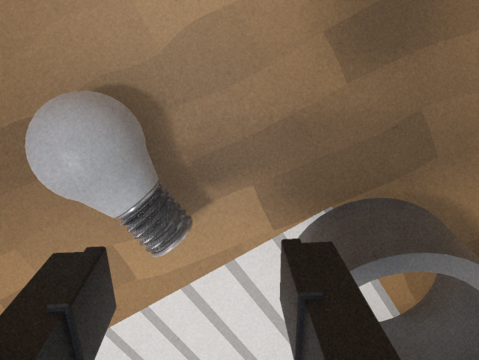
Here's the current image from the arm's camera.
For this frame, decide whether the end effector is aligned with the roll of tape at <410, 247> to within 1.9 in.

no

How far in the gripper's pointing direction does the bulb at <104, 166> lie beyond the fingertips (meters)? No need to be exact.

0.04 m in the pointing direction.

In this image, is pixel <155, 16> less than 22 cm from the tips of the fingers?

yes

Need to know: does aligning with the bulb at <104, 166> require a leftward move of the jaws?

yes

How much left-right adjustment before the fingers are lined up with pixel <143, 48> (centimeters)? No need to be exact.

Maybe 3 cm left.

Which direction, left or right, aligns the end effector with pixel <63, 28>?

Pretty sure it's left.

